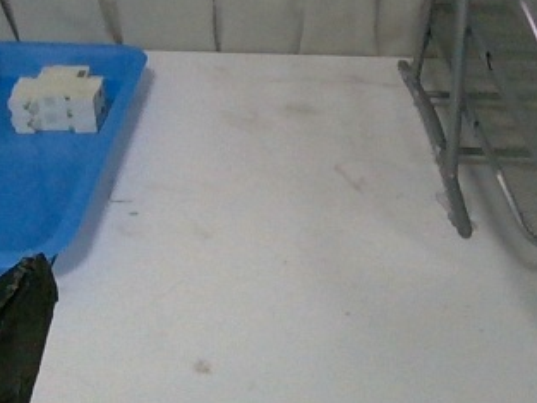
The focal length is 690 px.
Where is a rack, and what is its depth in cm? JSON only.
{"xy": [464, 42], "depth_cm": 50.4}
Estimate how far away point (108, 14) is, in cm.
72.9
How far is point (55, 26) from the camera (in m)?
0.73
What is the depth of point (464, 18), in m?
0.49
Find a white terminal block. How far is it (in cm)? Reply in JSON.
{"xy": [57, 102], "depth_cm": 60.6}
